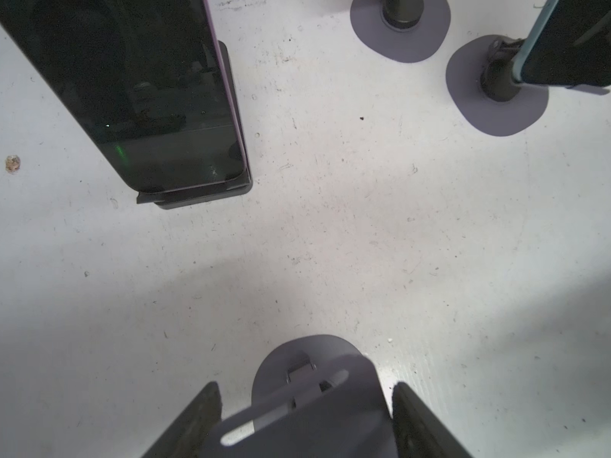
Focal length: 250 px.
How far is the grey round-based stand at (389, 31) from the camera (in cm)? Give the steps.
Real span ≈ 8.1 cm
Endpoints: (354, 31), (447, 31)
Span in the image = 447 - 354 = 93 px
Distance = focal length × real span / span in the image = 250 × 8.1 / 93 = 21.8 cm
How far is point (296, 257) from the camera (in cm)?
18.7
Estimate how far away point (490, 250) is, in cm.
19.6
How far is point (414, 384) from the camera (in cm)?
17.8
